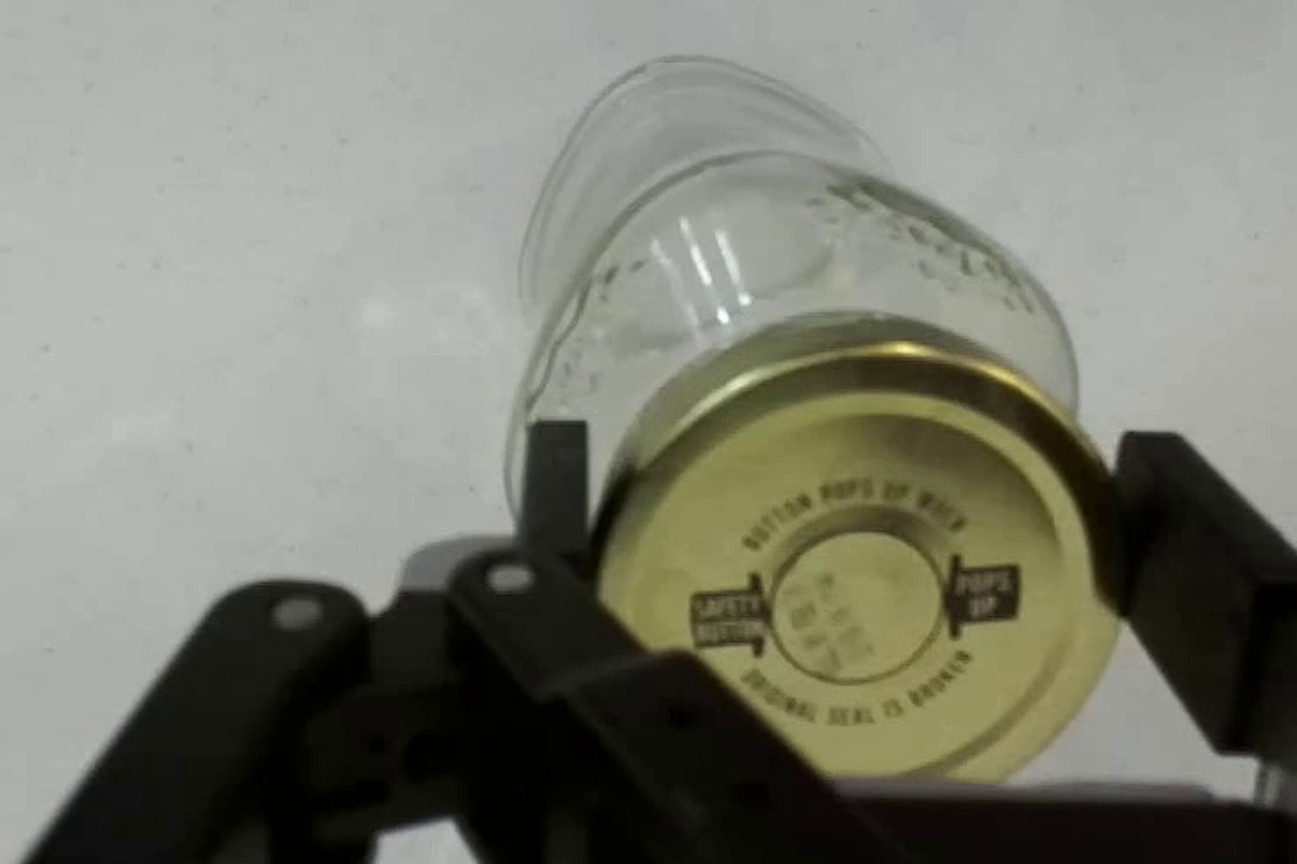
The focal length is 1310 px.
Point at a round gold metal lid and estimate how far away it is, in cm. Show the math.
Pixel: (851, 531)
Edges: (666, 391), (1087, 692)
Size in the image = sqrt((1087 - 666)**2 + (692 - 391)**2) = 518 px
True size ~ 6.2 cm
Distance from the camera = focal length * true size / size in the image = 1310 * 6.2 / 518 = 15.7 cm
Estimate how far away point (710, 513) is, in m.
0.14
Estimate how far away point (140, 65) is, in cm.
30.5
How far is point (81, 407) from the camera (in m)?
0.33
